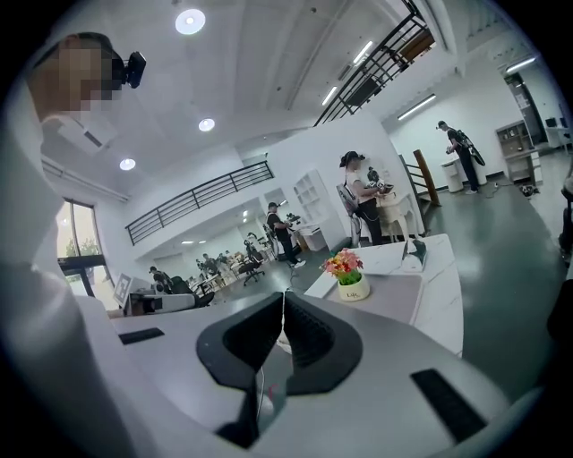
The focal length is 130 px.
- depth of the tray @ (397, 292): 37.4 centimeters
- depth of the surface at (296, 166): 356.9 centimeters
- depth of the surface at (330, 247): 289.4 centimeters
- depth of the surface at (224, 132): 455.3 centimeters
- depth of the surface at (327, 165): 264.6 centimeters
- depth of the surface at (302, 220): 435.7 centimeters
